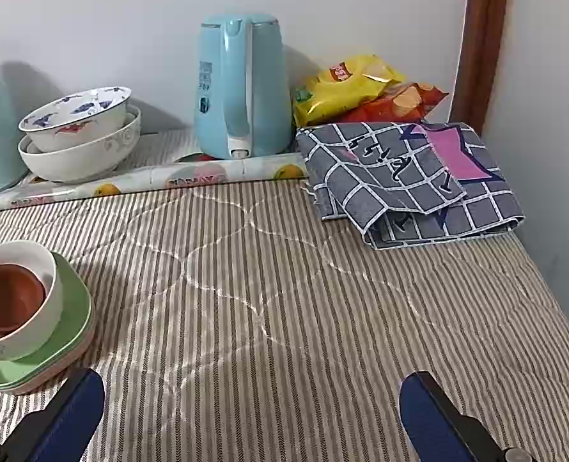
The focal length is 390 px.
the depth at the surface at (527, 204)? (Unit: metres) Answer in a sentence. The surface at (527, 204) lies at roughly 0.585 metres from the camera.
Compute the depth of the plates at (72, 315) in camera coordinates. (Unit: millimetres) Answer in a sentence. In camera coordinates, the plates at (72, 315) has a depth of 302 millimetres.
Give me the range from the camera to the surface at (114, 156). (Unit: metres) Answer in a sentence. The distance between the lens and the surface at (114, 156) is 0.499 metres.
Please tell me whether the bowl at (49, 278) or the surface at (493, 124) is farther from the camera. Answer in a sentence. Of the bowl at (49, 278) and the surface at (493, 124), the more remote from the camera is the surface at (493, 124).
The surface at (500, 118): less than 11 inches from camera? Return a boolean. False
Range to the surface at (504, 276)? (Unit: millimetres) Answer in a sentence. From the viewpoint of this photo, the surface at (504, 276) is 412 millimetres away.
